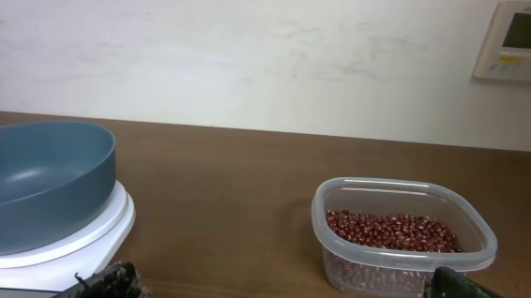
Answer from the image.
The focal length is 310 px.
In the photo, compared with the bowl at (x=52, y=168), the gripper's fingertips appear lower.
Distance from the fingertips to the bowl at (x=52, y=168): 376 mm.
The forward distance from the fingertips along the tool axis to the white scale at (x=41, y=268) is 132 mm.
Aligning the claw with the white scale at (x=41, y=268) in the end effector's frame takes 217 mm left and 121 mm down.
